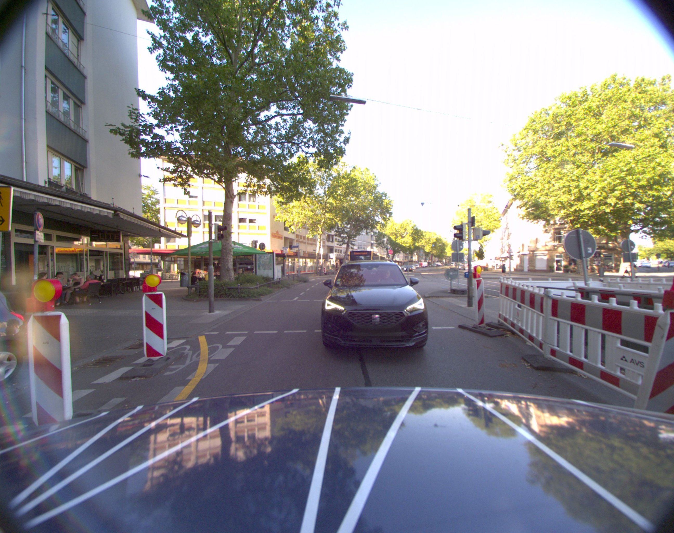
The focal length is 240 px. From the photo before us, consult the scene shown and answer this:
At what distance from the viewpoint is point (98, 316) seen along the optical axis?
7.89 m

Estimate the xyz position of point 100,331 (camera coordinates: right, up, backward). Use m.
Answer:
(-6.21, -1.62, -6.19)

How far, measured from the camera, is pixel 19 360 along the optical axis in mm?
1973

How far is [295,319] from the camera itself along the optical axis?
7.36 meters

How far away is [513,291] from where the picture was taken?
213 inches

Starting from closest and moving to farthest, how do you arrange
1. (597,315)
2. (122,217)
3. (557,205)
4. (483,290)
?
(597,315)
(483,290)
(122,217)
(557,205)

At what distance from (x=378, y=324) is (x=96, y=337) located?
269 inches

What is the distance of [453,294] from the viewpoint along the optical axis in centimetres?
1130

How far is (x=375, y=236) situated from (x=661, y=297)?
75301 mm

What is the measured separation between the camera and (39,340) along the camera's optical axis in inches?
78.5

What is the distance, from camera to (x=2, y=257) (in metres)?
7.85

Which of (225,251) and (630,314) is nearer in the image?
(630,314)

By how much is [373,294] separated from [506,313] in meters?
2.90

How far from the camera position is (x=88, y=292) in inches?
362

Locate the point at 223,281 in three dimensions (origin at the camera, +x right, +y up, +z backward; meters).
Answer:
(-5.79, -0.63, -11.92)

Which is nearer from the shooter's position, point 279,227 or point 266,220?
point 266,220

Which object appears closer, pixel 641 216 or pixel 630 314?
pixel 630 314

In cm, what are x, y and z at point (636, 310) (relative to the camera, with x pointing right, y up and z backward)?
(411, -57, -326)

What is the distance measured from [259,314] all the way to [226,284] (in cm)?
375

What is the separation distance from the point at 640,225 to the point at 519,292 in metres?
46.4

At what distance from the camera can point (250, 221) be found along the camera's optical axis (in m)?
35.6

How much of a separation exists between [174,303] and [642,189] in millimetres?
38023

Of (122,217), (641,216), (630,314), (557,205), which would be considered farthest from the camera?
(641,216)
